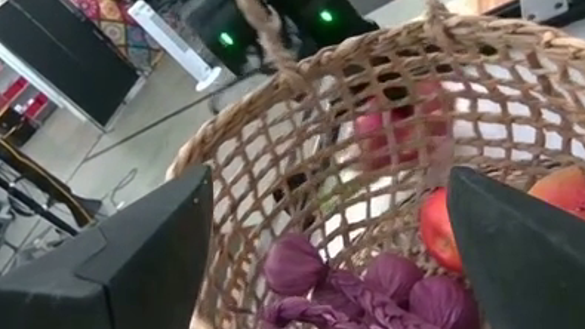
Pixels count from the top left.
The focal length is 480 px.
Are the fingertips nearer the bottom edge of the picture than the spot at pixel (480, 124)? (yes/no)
Yes
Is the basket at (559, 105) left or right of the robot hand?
Right
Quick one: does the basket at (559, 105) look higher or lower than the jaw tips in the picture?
Higher
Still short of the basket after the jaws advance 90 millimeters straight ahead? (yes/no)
Yes
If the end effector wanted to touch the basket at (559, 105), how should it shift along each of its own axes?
Right: 178 millimeters, down: 61 millimeters, forward: 216 millimeters
